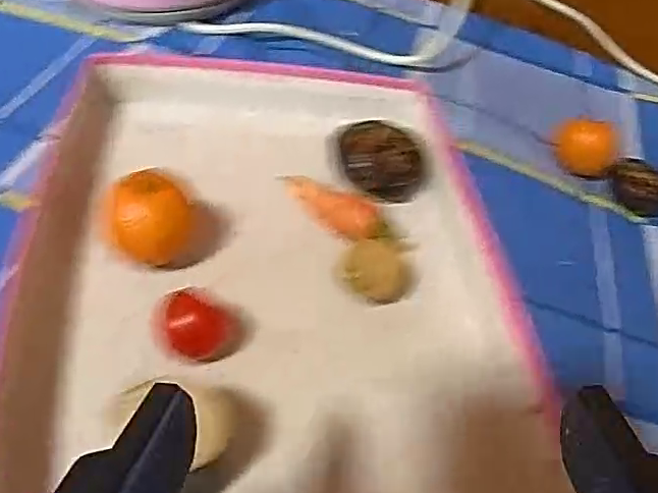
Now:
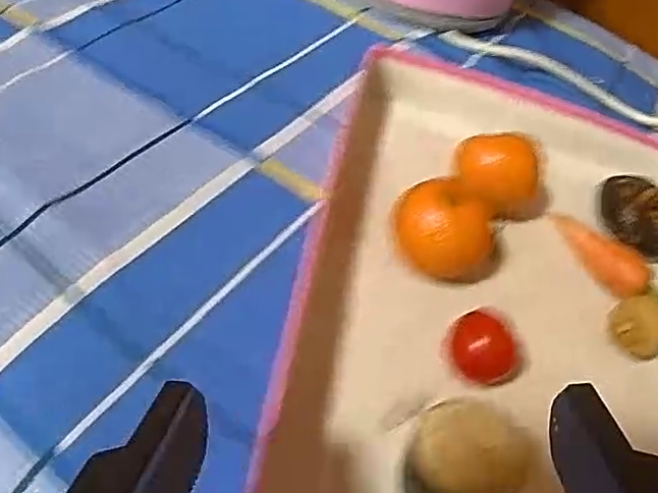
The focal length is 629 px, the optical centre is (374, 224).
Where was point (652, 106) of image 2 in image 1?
[410, 45]
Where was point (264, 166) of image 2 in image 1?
[3, 198]
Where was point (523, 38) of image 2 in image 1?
[269, 10]
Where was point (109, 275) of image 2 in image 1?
out of view
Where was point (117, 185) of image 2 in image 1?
out of view
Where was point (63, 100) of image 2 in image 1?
out of view
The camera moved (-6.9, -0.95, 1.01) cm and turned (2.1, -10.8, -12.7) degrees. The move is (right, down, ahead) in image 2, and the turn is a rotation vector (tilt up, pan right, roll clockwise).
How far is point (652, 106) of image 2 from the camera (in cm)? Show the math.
Same point in image 1: (410, 45)
Lens distortion: too large to triangulate
Estimated depth ≈ 43.5 cm
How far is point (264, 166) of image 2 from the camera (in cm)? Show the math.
Same point in image 1: (3, 198)
Lens distortion: too large to triangulate
Estimated depth ≈ 27.9 cm
